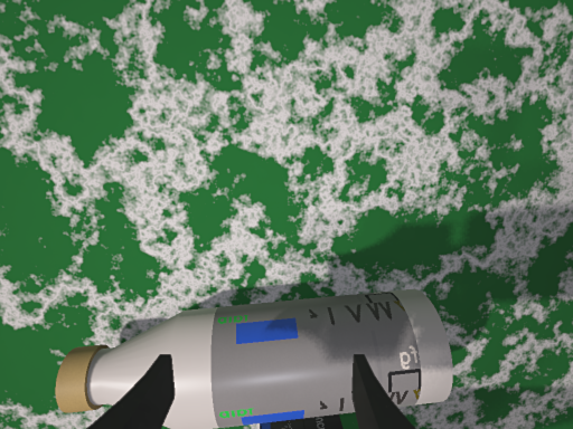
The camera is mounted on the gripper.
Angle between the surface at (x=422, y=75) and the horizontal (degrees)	0
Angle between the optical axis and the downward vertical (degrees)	13
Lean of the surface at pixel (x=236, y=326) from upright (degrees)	21
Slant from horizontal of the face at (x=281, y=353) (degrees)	39
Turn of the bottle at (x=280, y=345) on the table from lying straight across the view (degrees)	3
